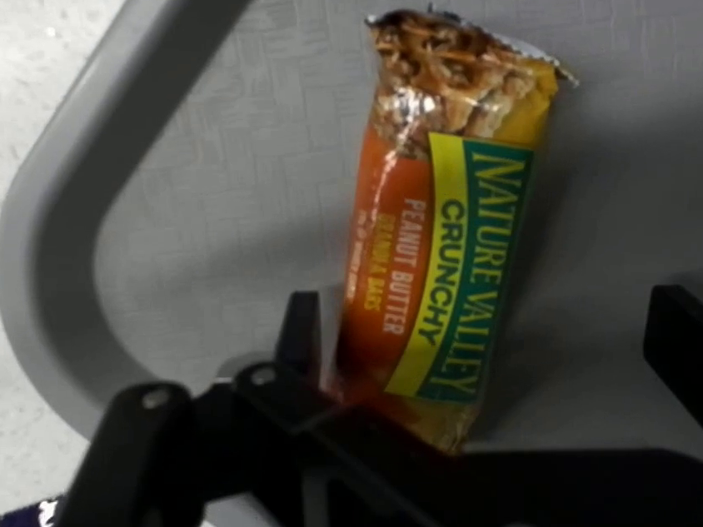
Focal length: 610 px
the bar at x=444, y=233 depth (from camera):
14.5 centimetres
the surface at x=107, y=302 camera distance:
18.3 centimetres
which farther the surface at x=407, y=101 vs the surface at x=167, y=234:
The surface at x=167, y=234
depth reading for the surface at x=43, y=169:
15.6 centimetres
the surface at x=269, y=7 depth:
15.8 centimetres
